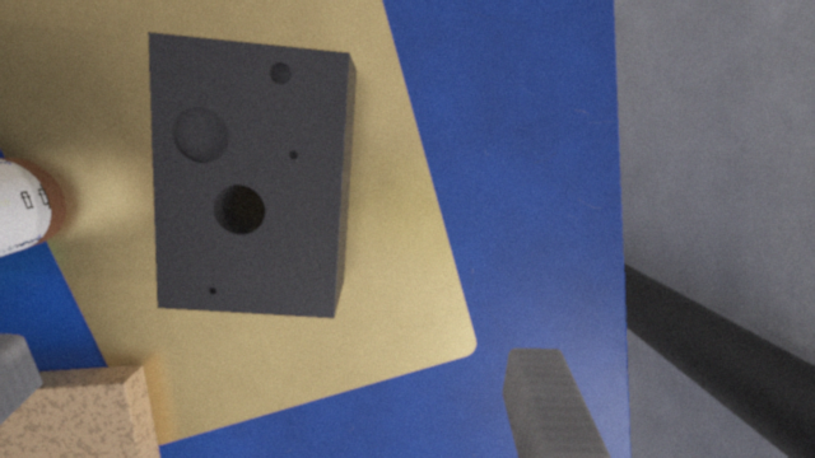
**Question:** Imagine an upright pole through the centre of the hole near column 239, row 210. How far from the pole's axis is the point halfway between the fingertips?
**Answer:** 60 millimetres

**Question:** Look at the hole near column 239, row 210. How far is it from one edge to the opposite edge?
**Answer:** 29 millimetres

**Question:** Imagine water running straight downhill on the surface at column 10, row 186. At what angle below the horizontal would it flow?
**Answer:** 90°

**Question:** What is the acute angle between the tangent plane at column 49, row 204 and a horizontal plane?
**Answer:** 89°

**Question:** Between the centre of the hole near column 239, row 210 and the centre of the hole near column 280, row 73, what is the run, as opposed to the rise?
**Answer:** 80 millimetres

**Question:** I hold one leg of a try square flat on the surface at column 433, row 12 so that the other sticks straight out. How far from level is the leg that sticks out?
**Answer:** 90°

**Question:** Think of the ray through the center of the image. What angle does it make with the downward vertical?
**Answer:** 13°

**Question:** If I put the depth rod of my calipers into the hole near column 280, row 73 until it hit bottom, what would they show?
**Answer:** 7 millimetres

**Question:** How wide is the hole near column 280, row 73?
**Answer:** 12 millimetres

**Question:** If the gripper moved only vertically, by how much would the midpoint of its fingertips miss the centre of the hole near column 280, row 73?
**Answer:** 83 millimetres

